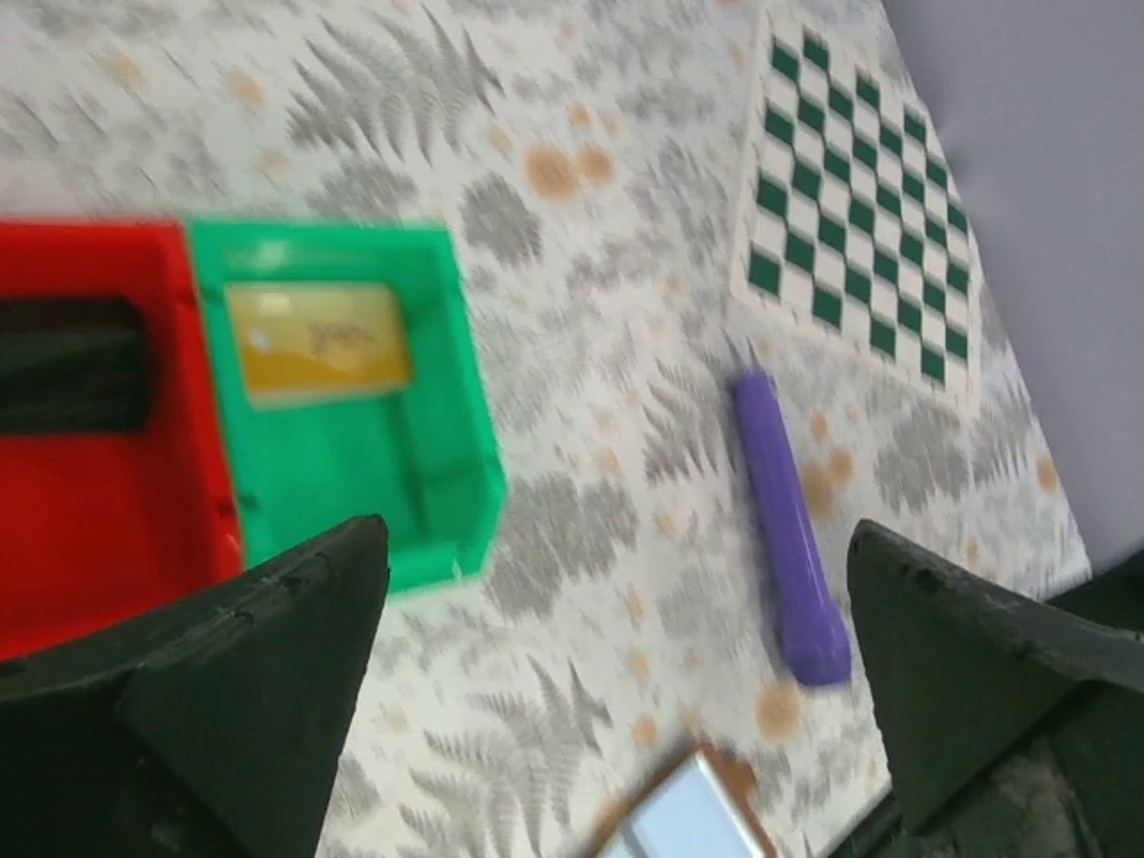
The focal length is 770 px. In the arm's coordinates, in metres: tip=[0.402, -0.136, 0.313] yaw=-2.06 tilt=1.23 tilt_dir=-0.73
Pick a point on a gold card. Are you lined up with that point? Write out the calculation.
Gold card: pixel (320, 338)
Going straight down, the gripper lands at: (297, 609)
Gap right in the picture ≈ -0.011 m (measured parallel to the ground, though from here the point appears right of the landing spot)
Gap up in the picture ≈ 0.133 m
Picture right, in the arm's axes = (cos(yaw), sin(yaw)) = (cos(-2.06), sin(-2.06)) = (-0.470, -0.883)
Picture up, in the arm's axes = (-sin(yaw), cos(yaw)) = (0.883, -0.470)
Move = gap right × picture right + gap up × picture up = -0.011 × (-0.470, -0.883) + 0.133 × (0.883, -0.470) = (0.123, -0.053) m
Goal = tip + move = (0.402, -0.136) + (0.123, -0.053) = (0.525, -0.189) m
Distance to move = √(0.123² + (-0.053)²) = 0.134 m
Lined up (within 0.02 m)? 0.134 ≥ 0.02, so no
